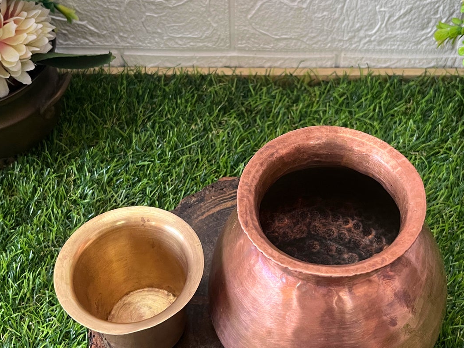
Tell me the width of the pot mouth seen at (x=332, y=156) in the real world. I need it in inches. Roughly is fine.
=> roughly 4 inches
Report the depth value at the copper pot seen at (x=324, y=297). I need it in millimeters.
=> roughly 447 millimeters
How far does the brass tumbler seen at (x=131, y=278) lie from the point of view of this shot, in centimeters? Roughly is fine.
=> roughly 55 centimeters
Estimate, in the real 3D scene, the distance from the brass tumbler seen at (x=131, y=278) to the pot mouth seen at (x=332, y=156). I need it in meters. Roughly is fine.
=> roughly 0.15 meters
